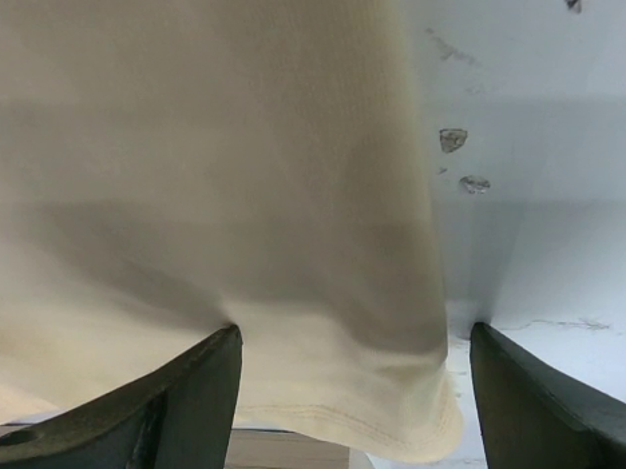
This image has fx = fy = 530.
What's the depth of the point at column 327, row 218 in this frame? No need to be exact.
10 cm
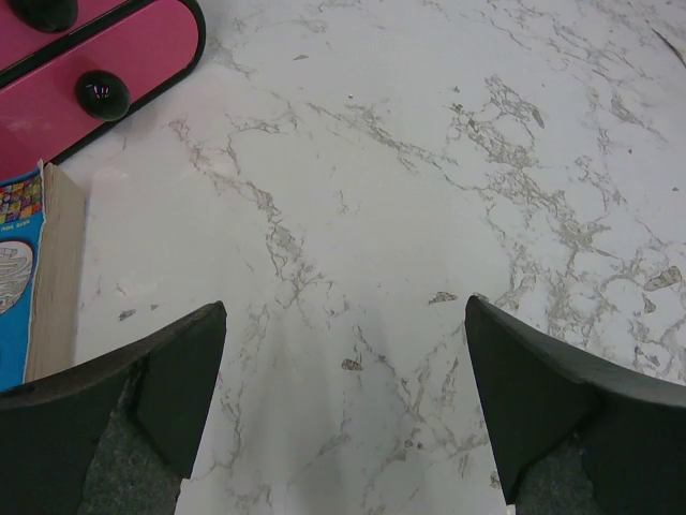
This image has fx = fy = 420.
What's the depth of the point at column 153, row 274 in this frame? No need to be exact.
24 cm
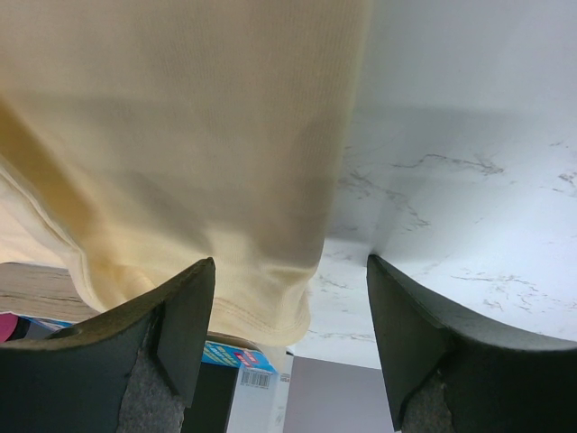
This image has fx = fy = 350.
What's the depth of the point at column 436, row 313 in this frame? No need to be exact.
8 cm
